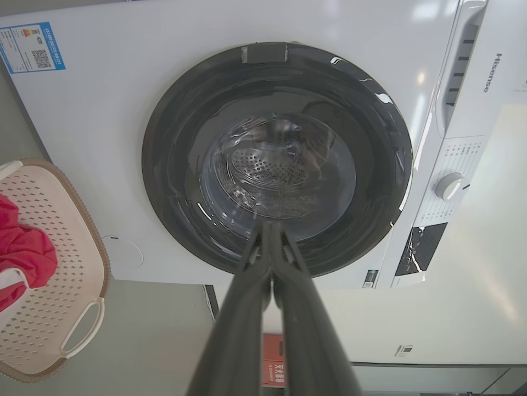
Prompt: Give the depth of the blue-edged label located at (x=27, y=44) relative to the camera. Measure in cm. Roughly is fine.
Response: 45 cm.

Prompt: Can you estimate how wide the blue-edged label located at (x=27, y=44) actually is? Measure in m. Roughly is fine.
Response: 0.08 m.

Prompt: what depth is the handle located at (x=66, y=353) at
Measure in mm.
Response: 438 mm.

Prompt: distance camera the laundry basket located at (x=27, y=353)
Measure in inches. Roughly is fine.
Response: 17 in.

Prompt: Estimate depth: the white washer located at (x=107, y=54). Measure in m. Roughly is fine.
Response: 0.45 m.

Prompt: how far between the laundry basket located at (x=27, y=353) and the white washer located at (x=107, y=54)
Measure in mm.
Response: 520 mm.

